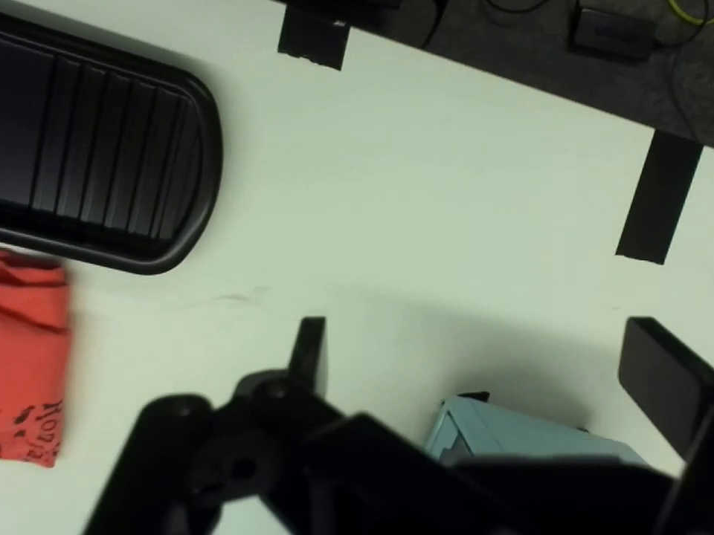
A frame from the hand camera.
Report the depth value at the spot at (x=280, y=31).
41 centimeters from the camera.

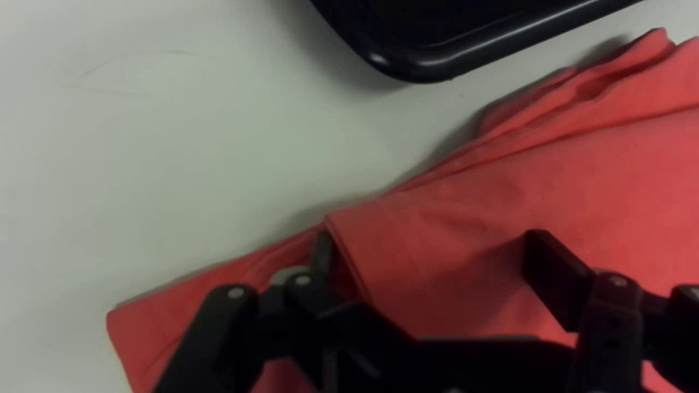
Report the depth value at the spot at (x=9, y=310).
16 centimeters from the camera.

